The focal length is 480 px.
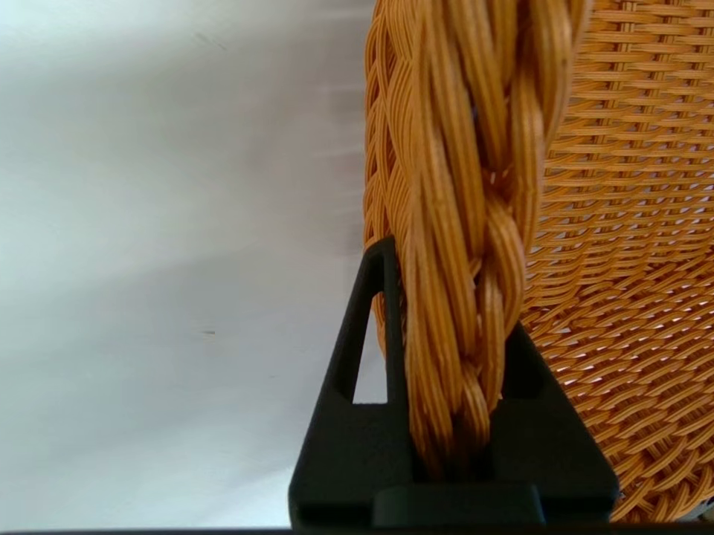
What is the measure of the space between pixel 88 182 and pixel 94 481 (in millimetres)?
107

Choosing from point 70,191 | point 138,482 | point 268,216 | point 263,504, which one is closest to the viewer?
point 70,191

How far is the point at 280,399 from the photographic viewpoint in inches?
7.54

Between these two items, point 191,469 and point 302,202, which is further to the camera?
point 191,469

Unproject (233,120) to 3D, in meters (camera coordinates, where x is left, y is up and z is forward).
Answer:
(0.036, 0.043, 0.144)

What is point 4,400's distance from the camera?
0.149 meters

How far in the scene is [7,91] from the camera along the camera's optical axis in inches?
4.77

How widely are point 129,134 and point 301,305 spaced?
7.9 cm

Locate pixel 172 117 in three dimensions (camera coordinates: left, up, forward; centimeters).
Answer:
(5.1, 4.2, 13.7)

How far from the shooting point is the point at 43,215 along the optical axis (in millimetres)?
135

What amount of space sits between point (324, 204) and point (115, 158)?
6.4 centimetres

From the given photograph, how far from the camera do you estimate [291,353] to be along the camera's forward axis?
7.29 inches

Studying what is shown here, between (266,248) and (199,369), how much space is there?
50 millimetres

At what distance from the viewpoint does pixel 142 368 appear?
0.535 feet

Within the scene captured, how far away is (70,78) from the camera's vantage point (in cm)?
12.5

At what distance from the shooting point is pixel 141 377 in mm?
164

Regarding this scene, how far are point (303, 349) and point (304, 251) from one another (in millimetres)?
41

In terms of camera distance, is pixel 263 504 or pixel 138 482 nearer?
pixel 138 482

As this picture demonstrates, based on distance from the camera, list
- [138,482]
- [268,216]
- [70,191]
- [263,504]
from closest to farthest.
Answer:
[70,191] < [268,216] < [138,482] < [263,504]

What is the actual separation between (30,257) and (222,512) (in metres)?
0.128

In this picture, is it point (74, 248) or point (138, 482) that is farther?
point (138, 482)

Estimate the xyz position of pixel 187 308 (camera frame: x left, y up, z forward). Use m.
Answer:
(0.055, -0.014, 0.161)

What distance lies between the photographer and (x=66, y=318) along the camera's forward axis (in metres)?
0.147
